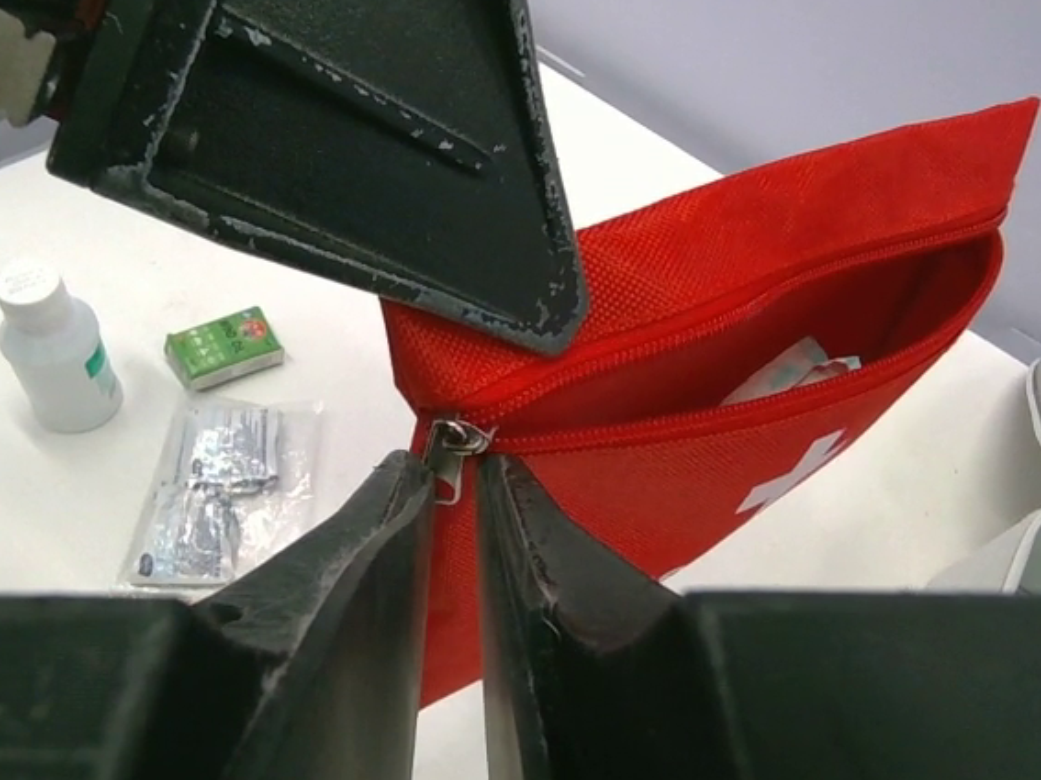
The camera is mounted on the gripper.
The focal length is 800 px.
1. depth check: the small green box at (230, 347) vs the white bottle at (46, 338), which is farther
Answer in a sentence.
Between the small green box at (230, 347) and the white bottle at (46, 338), the more distant from the lens is the small green box.
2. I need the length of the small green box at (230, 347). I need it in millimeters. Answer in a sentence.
The object referred to as the small green box at (230, 347) is roughly 59 mm long.
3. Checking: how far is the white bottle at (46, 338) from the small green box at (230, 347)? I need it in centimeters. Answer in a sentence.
A straight line from the white bottle at (46, 338) to the small green box at (230, 347) would be 10.3 cm long.
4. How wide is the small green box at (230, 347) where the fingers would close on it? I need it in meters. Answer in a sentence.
The real width of the small green box at (230, 347) is roughly 0.036 m.
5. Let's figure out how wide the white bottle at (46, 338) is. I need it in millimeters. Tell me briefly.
The white bottle at (46, 338) is approximately 43 mm in width.
